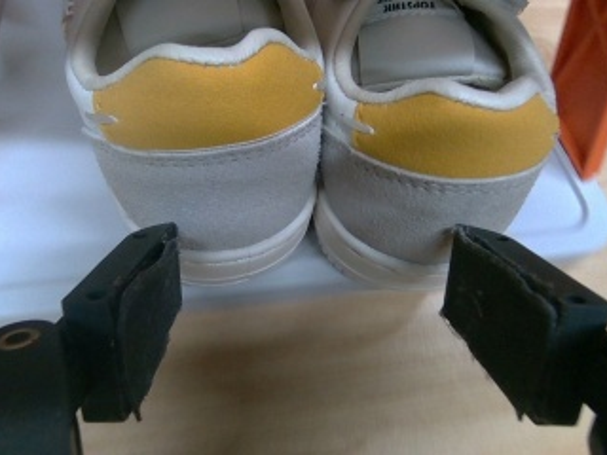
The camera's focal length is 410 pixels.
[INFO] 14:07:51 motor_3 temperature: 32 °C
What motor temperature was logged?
The logged temperature for motor_3 was 32 °C.

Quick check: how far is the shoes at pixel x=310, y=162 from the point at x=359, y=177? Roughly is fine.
11 mm

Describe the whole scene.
Two light shoes with grey suede and yellow heel panels sit side by side on a white surface, with their heels toward the camera. Black gripper fingers reach in from the left and right over a light wood-coloured surface. Part of an orange object is visible at the right edge.

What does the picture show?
It shows a pair of grey and yellow shoes seen from behind, with an open black gripper in front of them.

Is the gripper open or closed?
The gripper is open.

